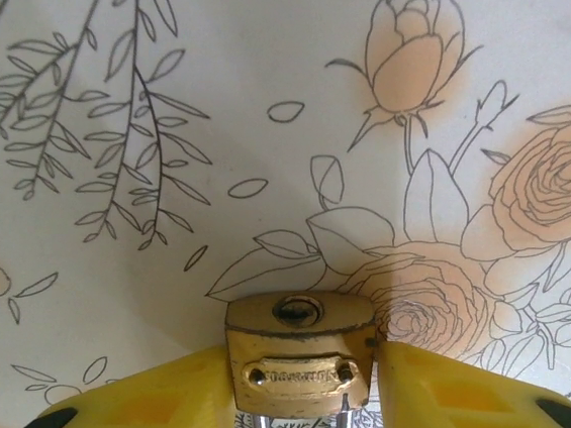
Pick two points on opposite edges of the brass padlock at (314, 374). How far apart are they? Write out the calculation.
Actual span ≈ 2.9 cm
Edge pixels: (232, 376), (369, 374)
Apparent span = sqrt((369 - 232)^2 + (376 - 374)^2) = 137 px
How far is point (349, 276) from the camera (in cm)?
8.3
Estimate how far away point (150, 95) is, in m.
0.064
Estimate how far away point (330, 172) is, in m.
0.072
